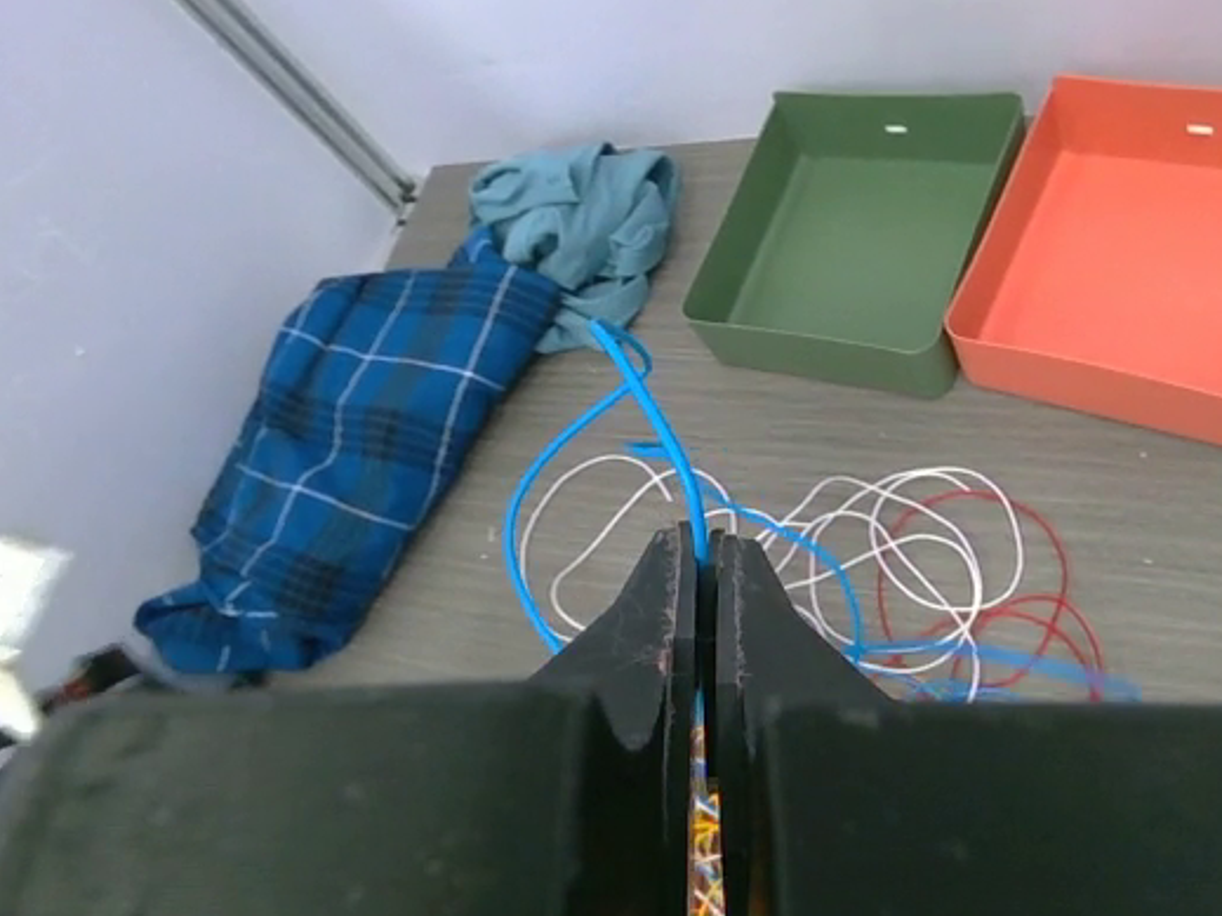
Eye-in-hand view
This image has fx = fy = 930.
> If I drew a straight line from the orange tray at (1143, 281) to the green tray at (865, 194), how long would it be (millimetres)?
213 millimetres
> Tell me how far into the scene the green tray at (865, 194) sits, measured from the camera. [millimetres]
685 millimetres
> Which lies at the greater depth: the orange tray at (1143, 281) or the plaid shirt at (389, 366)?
The plaid shirt
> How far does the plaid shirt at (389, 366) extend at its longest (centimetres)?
39.0 centimetres
